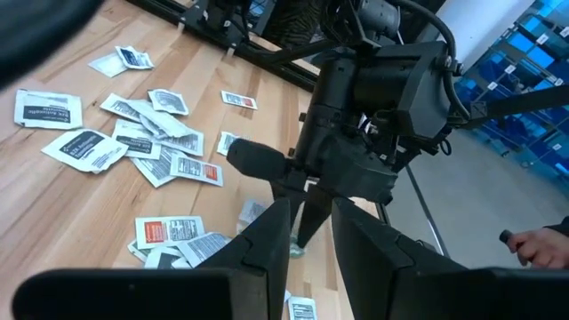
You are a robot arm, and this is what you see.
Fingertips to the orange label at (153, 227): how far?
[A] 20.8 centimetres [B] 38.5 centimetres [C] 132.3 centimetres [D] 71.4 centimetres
[A] 20.8 centimetres
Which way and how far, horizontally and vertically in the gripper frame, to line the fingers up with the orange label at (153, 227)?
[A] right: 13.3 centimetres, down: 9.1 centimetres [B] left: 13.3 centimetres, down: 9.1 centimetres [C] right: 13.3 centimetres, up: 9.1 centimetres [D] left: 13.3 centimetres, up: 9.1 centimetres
[B] left: 13.3 centimetres, down: 9.1 centimetres
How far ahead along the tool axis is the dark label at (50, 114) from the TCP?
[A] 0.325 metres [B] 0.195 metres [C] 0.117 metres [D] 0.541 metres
[B] 0.195 metres
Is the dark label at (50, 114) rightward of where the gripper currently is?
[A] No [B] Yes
[A] No
